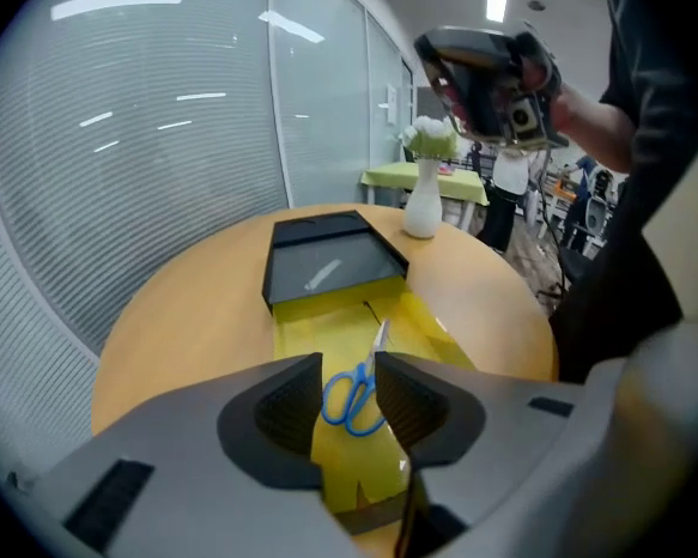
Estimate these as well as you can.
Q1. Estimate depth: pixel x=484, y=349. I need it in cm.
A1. Approximately 21.9 centimetres.

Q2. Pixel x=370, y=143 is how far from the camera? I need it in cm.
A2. Approximately 146.0 centimetres.

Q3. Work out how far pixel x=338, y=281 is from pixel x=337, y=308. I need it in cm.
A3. Approximately 4.9 centimetres.

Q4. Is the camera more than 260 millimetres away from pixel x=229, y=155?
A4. Yes.

